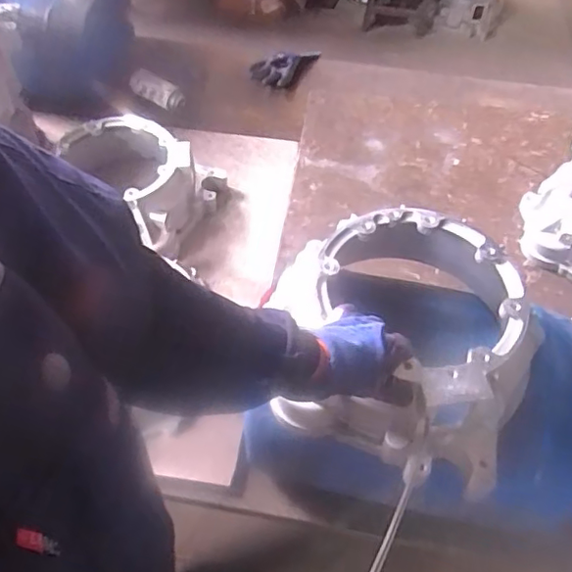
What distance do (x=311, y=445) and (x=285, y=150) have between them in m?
0.782

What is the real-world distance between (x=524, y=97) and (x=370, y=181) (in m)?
0.509

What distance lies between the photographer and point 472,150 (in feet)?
4.350

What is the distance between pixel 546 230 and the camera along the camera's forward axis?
110.5cm

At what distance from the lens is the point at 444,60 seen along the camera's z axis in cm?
230.6

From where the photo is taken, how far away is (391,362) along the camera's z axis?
23.35 inches

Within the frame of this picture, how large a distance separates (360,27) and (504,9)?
1.933 ft

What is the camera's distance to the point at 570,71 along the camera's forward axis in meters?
2.300

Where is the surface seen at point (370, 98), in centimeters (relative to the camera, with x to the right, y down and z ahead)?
(20.9, -46.4, 142.8)

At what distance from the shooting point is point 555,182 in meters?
1.171

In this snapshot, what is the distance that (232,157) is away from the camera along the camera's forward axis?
4.291 ft

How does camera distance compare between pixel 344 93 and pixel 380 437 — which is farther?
pixel 344 93

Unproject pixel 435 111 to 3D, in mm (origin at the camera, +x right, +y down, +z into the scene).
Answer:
(364, -425, 1406)

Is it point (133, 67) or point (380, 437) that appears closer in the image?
point (380, 437)

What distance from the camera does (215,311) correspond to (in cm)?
43.4

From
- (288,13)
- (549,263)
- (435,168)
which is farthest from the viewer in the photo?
(288,13)

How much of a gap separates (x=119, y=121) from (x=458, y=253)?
762 mm

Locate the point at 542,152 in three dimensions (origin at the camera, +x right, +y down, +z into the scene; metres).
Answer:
(0.585, -0.306, 1.321)

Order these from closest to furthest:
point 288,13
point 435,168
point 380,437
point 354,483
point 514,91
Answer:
point 380,437, point 354,483, point 435,168, point 514,91, point 288,13

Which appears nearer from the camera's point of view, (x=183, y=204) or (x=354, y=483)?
(x=354, y=483)

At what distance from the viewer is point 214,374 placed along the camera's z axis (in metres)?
0.447

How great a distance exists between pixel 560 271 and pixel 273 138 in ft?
2.238

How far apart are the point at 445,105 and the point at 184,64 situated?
0.660 metres
